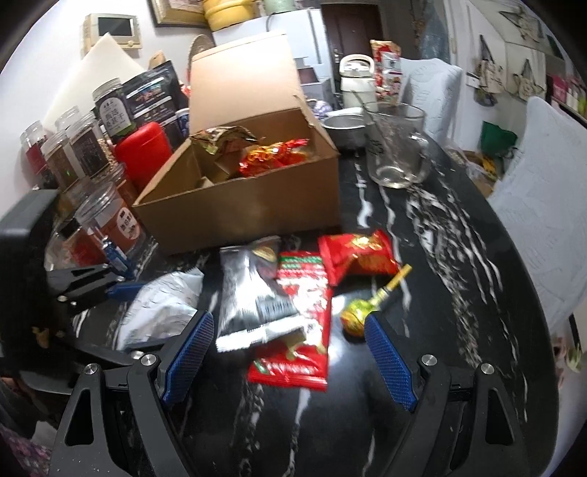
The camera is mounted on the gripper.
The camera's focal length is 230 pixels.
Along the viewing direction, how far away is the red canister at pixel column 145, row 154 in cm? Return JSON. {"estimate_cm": 30.9}
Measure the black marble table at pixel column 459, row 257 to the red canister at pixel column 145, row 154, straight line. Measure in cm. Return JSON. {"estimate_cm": 48.1}
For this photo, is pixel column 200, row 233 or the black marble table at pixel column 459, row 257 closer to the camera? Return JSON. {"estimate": "black marble table at pixel column 459, row 257"}
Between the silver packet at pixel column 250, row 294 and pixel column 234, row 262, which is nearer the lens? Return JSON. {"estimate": "silver packet at pixel column 250, row 294"}
